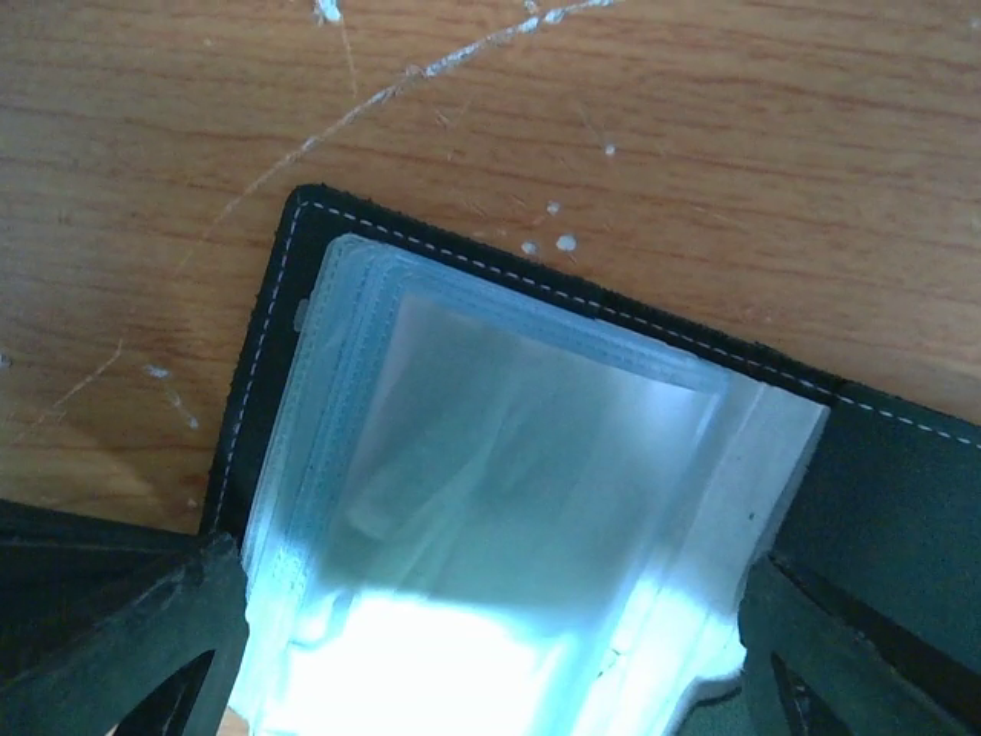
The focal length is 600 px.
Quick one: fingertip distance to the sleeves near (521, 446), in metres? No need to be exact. 0.02 metres
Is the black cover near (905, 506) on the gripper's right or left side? right
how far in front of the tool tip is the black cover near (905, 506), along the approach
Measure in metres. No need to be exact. 0.01 metres
